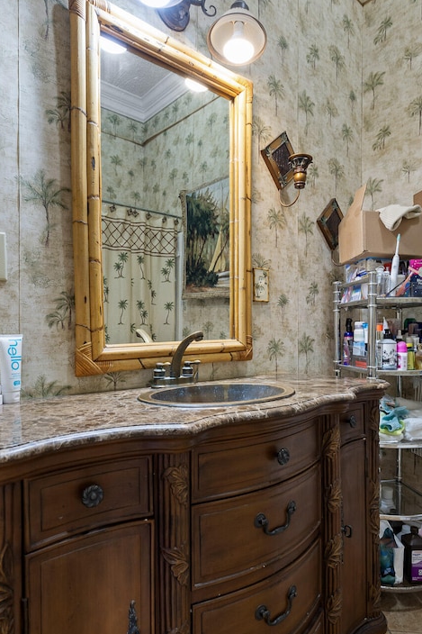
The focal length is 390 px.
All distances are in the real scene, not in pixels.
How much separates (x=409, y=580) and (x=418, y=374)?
912 mm

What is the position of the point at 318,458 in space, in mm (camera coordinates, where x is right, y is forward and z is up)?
(308, 1084, -405)

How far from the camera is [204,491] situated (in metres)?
0.81

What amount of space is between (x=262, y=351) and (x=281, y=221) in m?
0.59

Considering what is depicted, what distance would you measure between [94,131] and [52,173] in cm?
18

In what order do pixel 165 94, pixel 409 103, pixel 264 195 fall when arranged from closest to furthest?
pixel 165 94
pixel 264 195
pixel 409 103

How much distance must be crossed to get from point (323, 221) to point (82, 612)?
71.3 inches

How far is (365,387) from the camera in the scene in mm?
1244

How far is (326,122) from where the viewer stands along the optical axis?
6.69ft

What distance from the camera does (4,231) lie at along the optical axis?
3.50 ft

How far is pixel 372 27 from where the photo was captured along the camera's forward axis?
225cm

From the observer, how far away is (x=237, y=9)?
4.56ft

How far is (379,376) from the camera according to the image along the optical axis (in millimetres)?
1869

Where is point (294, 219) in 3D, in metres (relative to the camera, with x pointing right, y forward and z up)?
(0.39, 1.85, 0.45)

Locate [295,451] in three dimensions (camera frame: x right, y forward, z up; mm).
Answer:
(217, 979, -345)

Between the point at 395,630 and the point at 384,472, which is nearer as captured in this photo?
the point at 395,630

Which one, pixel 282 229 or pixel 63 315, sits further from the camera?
pixel 282 229

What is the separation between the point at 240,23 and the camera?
141 cm

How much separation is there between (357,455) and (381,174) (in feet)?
5.26

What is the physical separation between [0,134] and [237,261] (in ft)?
2.82

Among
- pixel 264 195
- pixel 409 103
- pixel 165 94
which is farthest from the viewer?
pixel 409 103

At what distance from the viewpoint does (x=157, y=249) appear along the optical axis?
1388mm

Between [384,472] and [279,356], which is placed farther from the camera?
[384,472]
